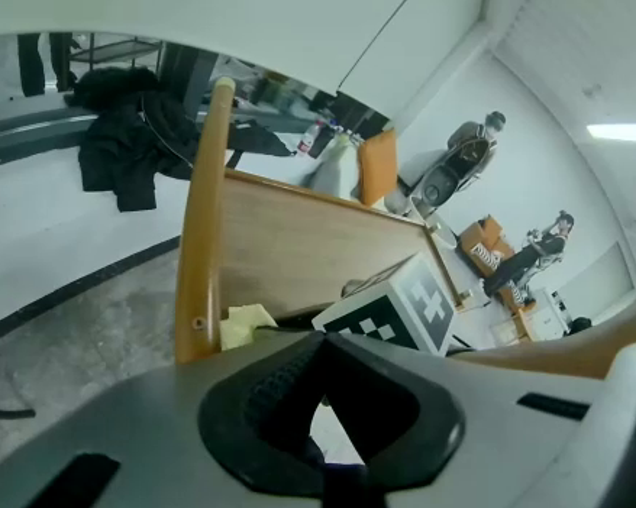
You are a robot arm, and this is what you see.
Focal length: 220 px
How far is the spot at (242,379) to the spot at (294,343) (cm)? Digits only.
3.3
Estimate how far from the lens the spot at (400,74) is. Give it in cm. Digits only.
141.4
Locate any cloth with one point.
(238,326)
